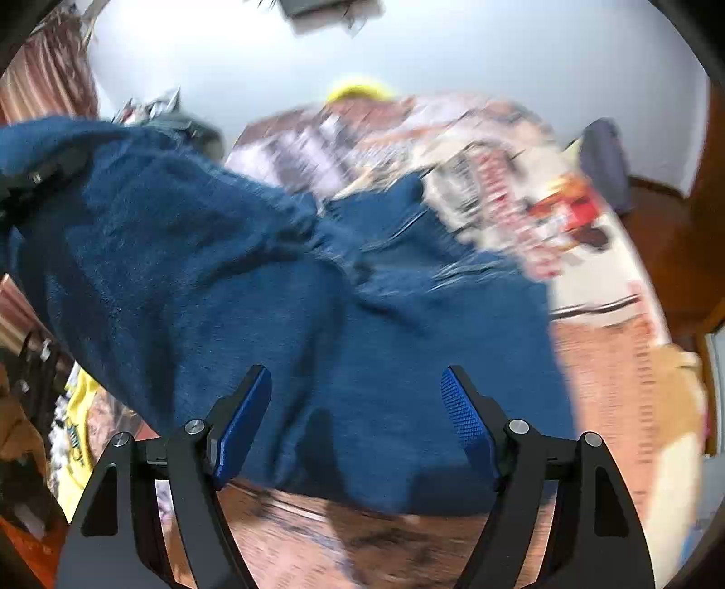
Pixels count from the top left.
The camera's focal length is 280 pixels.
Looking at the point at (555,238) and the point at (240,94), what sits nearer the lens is the point at (555,238).
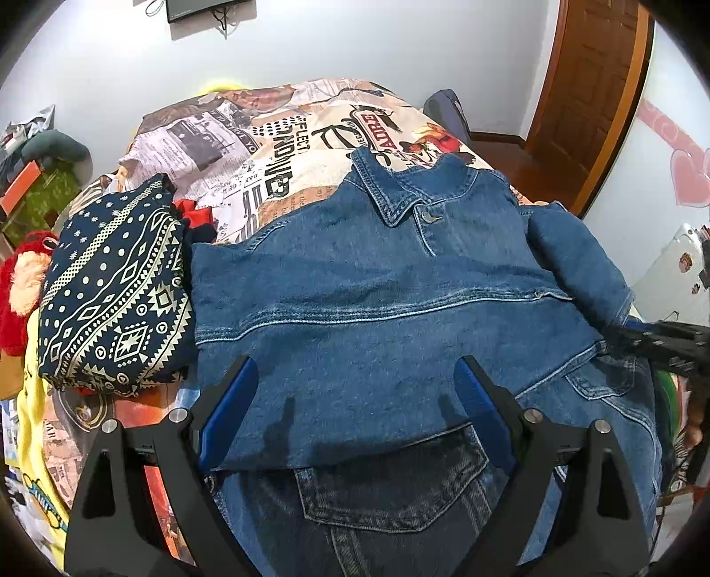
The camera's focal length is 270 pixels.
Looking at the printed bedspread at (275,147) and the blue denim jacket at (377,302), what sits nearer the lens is the blue denim jacket.
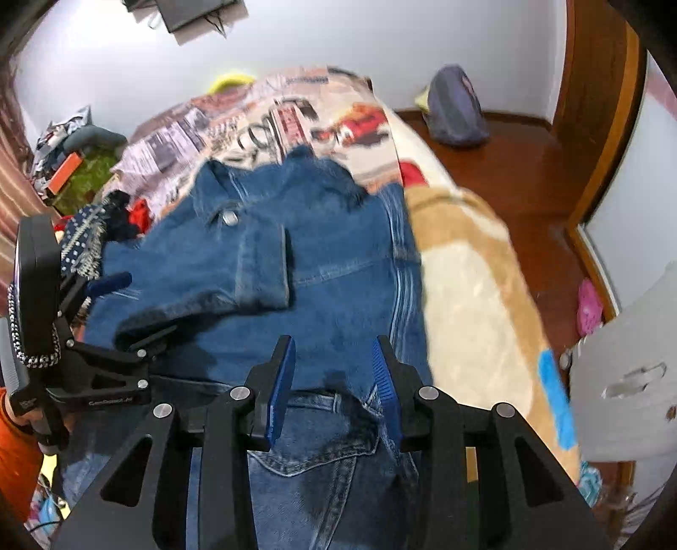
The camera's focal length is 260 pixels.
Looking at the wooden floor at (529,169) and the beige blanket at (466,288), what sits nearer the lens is the beige blanket.
